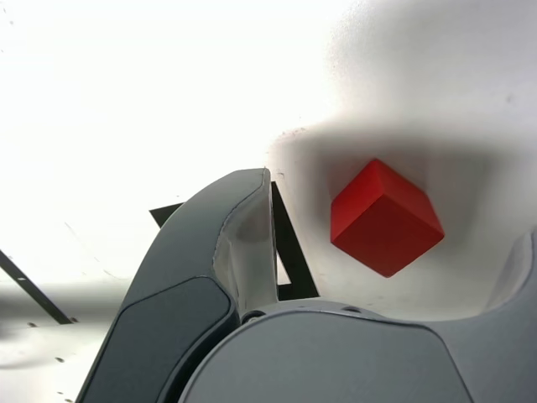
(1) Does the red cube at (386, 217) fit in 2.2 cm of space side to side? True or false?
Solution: false
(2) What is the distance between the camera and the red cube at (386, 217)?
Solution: Its depth is about 158 mm.
